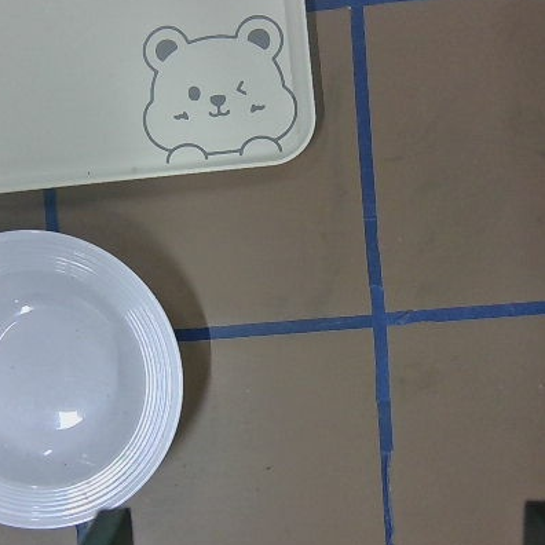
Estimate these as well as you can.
the round plate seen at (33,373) from gripper fingertips: 0.394 meters.
